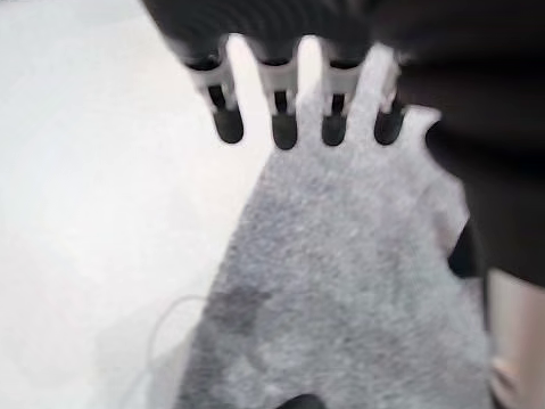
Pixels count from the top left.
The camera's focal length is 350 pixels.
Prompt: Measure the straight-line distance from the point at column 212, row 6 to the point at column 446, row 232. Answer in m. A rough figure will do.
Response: I get 0.69m.

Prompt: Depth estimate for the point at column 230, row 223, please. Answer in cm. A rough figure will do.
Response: Estimated at 67cm.

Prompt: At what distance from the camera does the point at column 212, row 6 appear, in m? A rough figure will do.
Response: Close to 0.08m.

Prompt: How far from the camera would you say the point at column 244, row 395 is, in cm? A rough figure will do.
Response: The depth is 54cm.

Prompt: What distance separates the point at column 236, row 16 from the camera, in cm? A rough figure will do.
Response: I'd say 8cm.

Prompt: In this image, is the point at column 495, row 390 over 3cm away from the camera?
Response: yes

